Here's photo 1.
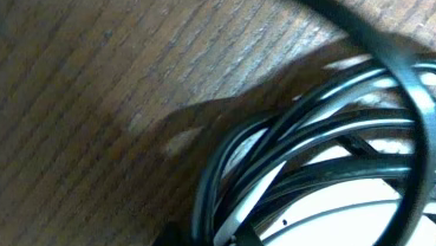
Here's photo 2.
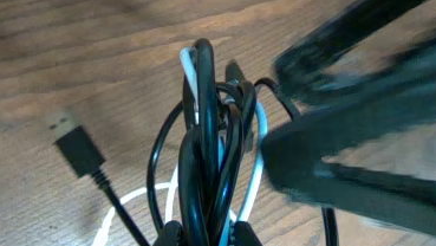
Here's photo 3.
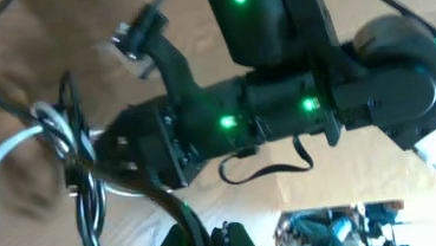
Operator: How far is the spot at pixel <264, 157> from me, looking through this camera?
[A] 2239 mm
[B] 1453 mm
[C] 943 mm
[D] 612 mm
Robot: [C] 943 mm
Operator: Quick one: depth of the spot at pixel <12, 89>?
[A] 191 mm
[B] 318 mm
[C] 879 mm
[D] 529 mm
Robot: [B] 318 mm
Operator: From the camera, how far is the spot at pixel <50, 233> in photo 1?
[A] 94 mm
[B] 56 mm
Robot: [A] 94 mm
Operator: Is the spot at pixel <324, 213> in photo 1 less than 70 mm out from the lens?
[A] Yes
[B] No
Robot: [B] No
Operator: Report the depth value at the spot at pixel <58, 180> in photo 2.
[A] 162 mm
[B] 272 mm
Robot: [B] 272 mm
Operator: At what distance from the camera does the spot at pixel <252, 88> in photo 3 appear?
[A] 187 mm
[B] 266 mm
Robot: [B] 266 mm
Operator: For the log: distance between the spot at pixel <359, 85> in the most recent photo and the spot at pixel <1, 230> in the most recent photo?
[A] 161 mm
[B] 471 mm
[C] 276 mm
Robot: [C] 276 mm
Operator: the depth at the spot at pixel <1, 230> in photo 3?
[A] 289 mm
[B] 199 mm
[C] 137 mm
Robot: [A] 289 mm
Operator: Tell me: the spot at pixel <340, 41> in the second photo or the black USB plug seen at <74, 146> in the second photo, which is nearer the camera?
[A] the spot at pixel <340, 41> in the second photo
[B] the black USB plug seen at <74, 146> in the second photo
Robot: [A] the spot at pixel <340, 41> in the second photo
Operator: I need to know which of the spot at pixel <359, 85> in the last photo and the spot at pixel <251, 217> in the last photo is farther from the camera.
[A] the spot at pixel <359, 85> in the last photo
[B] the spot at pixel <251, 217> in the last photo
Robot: [B] the spot at pixel <251, 217> in the last photo
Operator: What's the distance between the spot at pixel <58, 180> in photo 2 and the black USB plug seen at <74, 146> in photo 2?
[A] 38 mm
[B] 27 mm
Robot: [B] 27 mm
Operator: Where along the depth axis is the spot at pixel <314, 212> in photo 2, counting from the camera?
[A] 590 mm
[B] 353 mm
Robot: [B] 353 mm
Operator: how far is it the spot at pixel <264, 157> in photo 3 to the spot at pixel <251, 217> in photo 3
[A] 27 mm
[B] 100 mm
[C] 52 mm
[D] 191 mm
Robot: [D] 191 mm
